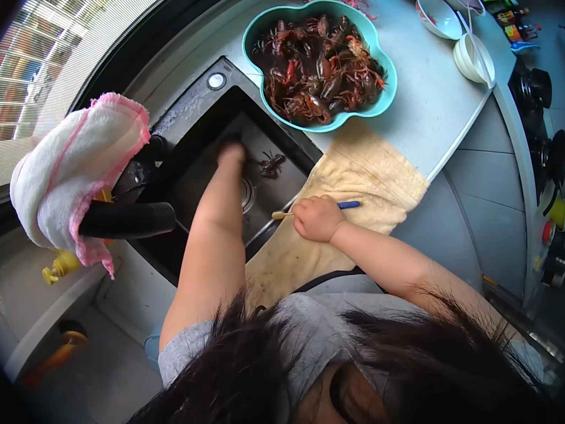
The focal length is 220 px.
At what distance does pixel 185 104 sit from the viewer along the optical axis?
1.202ft

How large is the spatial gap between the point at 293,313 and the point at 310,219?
0.193m

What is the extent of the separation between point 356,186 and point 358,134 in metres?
0.105

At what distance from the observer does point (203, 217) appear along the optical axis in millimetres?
326

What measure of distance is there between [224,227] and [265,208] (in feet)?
1.399

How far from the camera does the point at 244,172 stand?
0.611 m

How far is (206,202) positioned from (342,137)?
279 millimetres

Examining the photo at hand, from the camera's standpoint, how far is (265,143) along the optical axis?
59.0 cm

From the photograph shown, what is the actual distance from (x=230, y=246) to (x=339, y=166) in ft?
0.831

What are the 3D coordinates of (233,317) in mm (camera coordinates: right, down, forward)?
(-36, 75, 140)

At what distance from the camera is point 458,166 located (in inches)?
44.23

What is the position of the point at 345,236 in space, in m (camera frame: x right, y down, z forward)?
(0.111, 0.044, 0.373)

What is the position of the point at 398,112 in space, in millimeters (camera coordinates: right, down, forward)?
(251, -215, 392)

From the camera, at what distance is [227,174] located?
0.409 m

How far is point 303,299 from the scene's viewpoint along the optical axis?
0.258 metres

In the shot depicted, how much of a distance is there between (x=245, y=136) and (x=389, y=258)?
19.53 inches

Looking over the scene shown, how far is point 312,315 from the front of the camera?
0.760 ft

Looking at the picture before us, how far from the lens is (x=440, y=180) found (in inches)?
50.74
